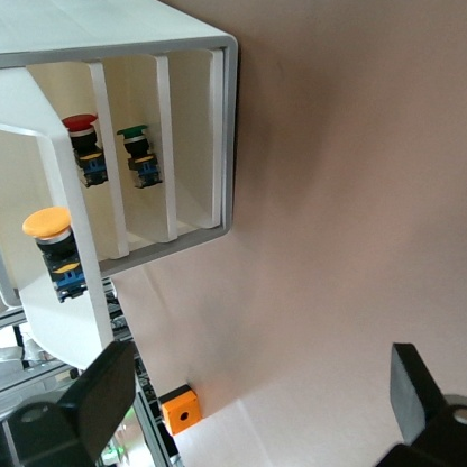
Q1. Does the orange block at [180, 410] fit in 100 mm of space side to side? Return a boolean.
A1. True

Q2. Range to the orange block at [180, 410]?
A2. From the viewpoint of this photo, the orange block at [180, 410] is 100.4 cm away.

